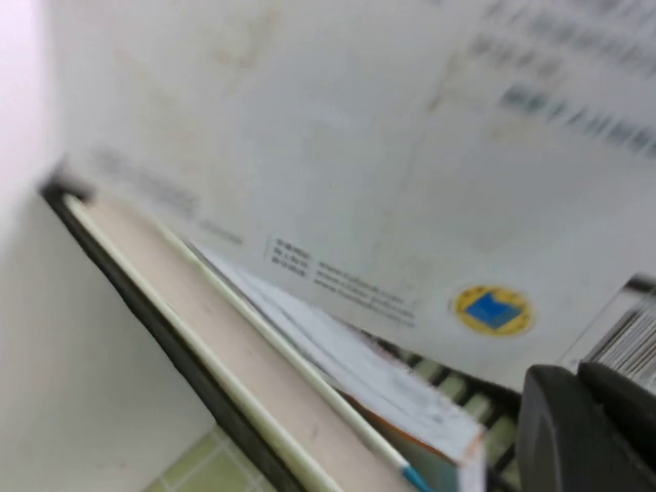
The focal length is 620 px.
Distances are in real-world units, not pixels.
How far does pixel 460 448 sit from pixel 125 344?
26.0 cm

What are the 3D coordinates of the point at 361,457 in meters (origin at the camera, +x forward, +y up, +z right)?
(0.196, -0.064, 0.010)

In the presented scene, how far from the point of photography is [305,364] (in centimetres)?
21.4

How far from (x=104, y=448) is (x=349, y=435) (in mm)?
300

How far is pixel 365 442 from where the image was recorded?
198 millimetres

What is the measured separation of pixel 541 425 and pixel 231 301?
151 millimetres

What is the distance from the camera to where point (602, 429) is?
0.282 feet

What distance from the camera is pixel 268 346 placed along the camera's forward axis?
0.723 ft

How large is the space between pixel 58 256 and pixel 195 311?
0.120 m

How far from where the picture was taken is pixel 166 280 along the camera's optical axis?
241 mm

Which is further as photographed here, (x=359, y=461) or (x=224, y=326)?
(x=224, y=326)

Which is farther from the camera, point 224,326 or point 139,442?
point 139,442

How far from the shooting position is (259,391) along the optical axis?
0.695ft

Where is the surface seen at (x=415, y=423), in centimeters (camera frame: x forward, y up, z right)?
(20.0, -5.5, 2.8)

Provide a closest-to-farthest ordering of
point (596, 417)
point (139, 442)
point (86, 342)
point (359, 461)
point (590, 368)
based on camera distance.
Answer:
point (596, 417)
point (590, 368)
point (359, 461)
point (86, 342)
point (139, 442)

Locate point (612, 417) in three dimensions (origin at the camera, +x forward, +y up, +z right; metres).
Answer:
(0.091, -0.024, 0.041)

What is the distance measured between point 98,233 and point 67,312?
10.2 centimetres

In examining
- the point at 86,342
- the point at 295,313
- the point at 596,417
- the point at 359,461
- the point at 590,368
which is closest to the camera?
the point at 596,417

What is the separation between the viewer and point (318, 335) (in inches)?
8.73

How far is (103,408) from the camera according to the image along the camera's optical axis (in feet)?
1.358

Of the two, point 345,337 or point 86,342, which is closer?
point 345,337

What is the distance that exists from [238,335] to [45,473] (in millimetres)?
267

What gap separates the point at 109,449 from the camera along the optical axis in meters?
0.444
